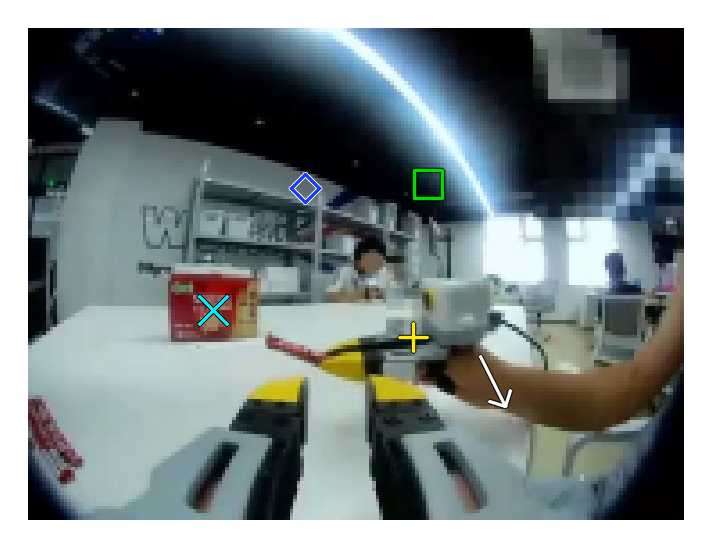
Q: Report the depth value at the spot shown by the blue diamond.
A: 3.40 m
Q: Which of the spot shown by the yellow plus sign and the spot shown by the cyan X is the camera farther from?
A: the spot shown by the cyan X
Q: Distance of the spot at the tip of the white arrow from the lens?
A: 0.19 m
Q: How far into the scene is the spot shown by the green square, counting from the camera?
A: 3.85 m
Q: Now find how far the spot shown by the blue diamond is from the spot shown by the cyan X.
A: 3.29 m
